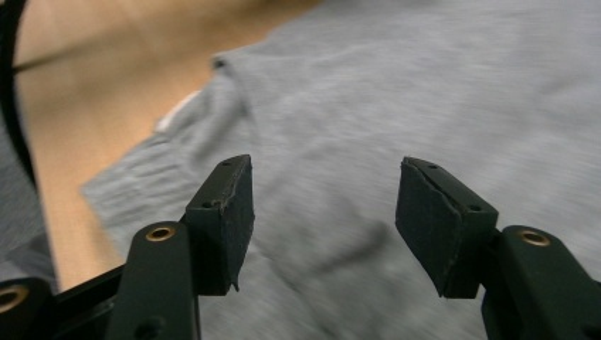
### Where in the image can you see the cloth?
[397, 106]

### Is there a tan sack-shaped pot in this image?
no

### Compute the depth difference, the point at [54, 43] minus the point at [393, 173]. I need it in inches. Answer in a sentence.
Depth difference is 3.3 inches.

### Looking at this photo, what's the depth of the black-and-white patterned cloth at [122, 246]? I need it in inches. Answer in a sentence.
I can't tell, because I don't see any black-and-white patterned cloth.

